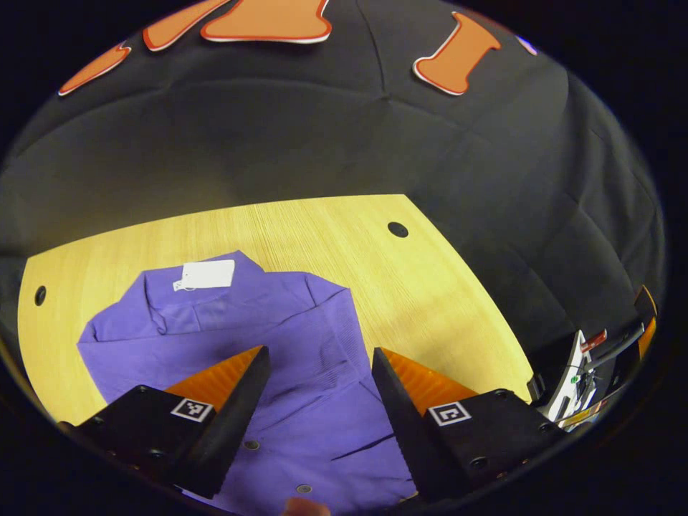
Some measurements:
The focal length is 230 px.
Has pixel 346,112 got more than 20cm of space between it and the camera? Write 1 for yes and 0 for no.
1
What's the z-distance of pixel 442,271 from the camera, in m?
approximately 0.496m
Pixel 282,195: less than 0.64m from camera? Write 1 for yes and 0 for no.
1
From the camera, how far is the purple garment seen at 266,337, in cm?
approximately 29.2cm
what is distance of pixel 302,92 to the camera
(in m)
approximately 0.256m
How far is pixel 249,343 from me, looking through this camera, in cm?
approximately 27.9cm
